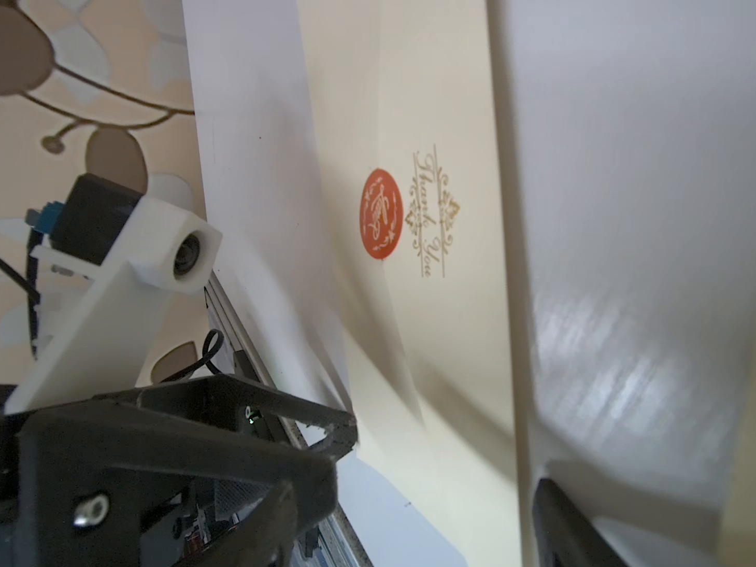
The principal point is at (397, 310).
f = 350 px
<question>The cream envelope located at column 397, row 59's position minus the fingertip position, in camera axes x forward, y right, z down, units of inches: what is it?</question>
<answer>0.5, -0.2, -4.8</answer>
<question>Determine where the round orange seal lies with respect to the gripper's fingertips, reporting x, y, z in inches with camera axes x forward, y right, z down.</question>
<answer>1.5, -0.5, -3.2</answer>
